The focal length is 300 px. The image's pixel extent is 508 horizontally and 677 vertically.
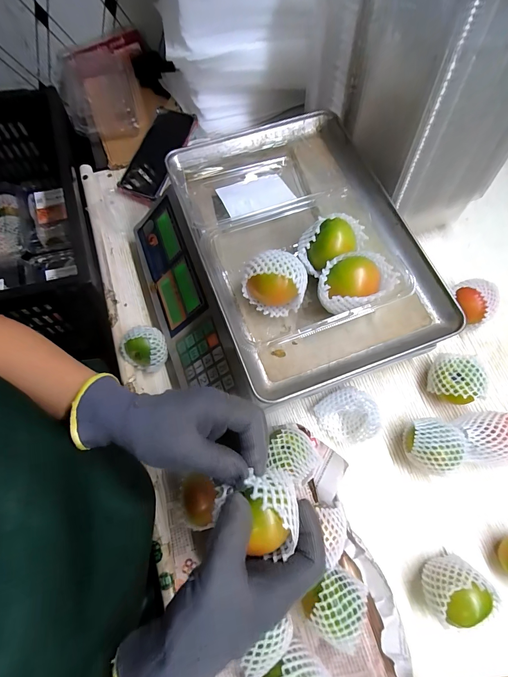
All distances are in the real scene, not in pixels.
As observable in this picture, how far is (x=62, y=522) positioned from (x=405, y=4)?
0.542 metres

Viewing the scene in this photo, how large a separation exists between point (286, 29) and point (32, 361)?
1.868 feet

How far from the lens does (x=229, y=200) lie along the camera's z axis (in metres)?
0.392

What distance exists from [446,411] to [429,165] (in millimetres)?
305

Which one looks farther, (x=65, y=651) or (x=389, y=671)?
(x=389, y=671)

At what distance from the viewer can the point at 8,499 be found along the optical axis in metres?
0.173

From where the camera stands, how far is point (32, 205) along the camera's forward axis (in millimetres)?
672

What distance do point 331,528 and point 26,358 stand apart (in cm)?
33.9

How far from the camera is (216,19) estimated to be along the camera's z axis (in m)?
0.486

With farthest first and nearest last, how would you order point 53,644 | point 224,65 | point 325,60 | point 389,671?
point 224,65
point 325,60
point 389,671
point 53,644

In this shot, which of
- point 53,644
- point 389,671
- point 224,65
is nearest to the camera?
point 53,644

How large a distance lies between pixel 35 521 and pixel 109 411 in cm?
8.1

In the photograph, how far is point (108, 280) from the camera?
458 mm

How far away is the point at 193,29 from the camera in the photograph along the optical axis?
517 millimetres

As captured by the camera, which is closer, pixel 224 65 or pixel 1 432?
pixel 1 432

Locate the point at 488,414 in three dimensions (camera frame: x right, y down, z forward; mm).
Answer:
(288, 97, 372)

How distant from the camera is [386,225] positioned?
366 mm

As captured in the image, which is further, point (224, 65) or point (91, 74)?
point (91, 74)

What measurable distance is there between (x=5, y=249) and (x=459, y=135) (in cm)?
78.4

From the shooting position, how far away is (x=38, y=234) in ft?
2.106

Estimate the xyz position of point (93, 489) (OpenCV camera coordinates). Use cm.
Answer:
(-13.1, 12.4, 23.3)

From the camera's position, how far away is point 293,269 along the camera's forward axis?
290 mm

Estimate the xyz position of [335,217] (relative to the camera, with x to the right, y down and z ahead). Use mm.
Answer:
(79, -117, 308)
